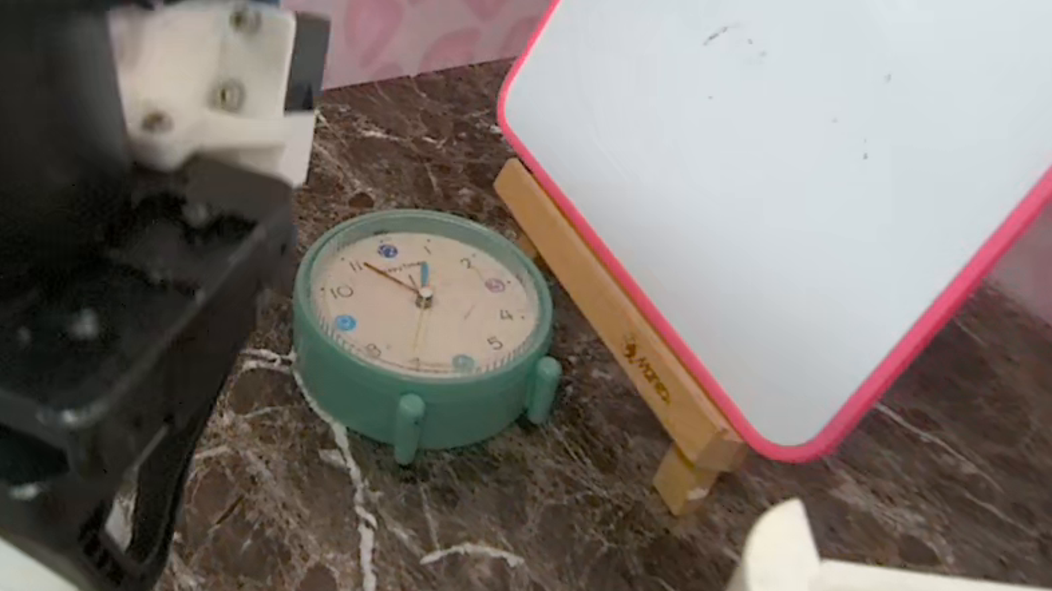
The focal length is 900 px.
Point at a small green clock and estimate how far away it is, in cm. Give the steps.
Pixel: (426, 324)
Opposite edges: (295, 365), (548, 291)
Apparent span = √((548 − 295)² + (365 − 291)²) = 264 px
Physical span ≈ 12.7 cm
Depth = focal length × physical span ÷ apparent span = 900 × 12.7 ÷ 264 = 43.3 cm
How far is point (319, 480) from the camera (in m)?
0.381
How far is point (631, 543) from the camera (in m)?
0.375
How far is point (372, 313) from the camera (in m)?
0.424
